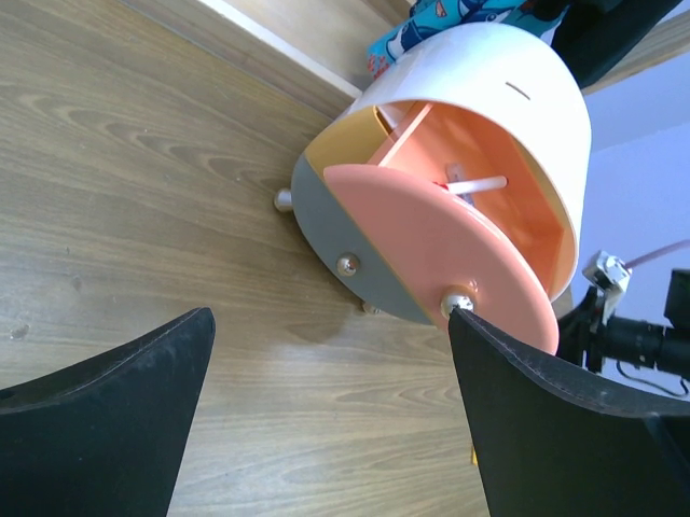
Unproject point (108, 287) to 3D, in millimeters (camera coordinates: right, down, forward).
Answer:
(-181, 18, 317)

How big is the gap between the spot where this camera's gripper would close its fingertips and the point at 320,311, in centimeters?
30.3

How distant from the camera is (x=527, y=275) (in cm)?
23.2

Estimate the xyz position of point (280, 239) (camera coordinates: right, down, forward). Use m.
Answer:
(-0.068, -0.025, 0.432)

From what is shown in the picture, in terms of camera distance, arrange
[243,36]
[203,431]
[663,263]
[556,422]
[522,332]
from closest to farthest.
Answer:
[556,422]
[522,332]
[203,431]
[243,36]
[663,263]

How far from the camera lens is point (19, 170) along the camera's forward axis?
0.961ft

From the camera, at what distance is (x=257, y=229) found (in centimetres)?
41.5

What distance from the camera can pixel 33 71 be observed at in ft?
1.018

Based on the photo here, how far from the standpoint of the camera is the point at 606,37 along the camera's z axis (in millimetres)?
380

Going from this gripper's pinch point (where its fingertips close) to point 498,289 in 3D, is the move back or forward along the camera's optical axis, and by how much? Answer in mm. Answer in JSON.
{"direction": "forward", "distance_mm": 96}

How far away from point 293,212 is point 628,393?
0.356m

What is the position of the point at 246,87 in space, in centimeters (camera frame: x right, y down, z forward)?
(-10.6, -18.4, 43.8)

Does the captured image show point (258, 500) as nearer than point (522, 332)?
No

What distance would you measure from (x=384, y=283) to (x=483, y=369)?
295 mm

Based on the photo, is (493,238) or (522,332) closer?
(493,238)

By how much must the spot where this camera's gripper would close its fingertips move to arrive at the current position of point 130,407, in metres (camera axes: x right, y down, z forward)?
(-0.042, 0.014, -0.055)

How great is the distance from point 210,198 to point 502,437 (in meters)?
0.345

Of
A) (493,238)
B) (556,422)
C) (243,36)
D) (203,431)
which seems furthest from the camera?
(243,36)

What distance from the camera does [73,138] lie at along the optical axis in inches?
12.59

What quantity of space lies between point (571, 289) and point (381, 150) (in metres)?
0.842

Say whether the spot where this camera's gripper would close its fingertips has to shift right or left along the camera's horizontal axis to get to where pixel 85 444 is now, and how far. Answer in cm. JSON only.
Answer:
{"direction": "left", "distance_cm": 4.3}

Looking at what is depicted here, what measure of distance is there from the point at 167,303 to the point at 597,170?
1.012 m

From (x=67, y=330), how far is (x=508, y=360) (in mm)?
308

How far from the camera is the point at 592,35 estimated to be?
0.383m

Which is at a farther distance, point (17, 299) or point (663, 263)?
point (663, 263)

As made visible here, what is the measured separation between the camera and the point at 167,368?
0.113 metres

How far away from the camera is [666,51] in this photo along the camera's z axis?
50.8cm
